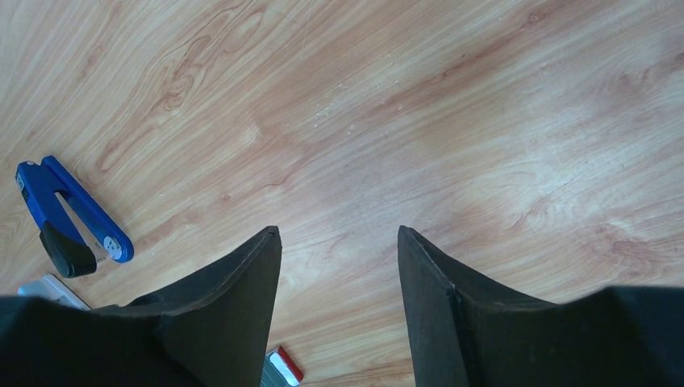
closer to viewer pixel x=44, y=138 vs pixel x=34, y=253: pixel x=44, y=138
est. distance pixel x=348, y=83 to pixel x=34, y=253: 51 cm
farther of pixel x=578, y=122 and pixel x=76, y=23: pixel x=76, y=23
